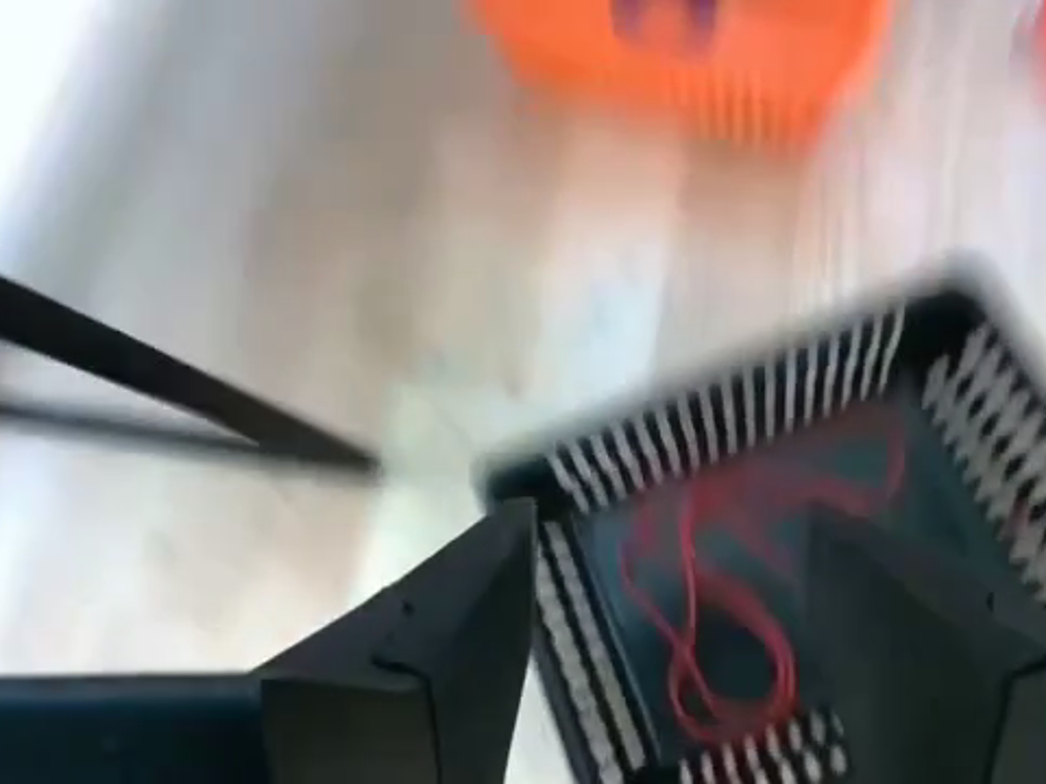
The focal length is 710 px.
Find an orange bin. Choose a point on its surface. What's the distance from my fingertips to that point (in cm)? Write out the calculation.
Where the fingertips would meet: at (661, 524), depth ≈ 11.0 cm
Orange bin: at (761, 79), depth ≈ 28.8 cm
Ahead = object depth − fingertip depth = 28.8 − 11.0 = 17.8 cm
Right of the fingertips ≈ 5.8 cm
Down from the fingertips ≈ -15.1 cm
Distance = √(ahead² + right² + down²) = √(17.8² + 5.8² + (-15.1)²) = 24.1 cm
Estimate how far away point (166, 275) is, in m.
0.328
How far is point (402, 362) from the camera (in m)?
0.295
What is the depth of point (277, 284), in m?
0.317
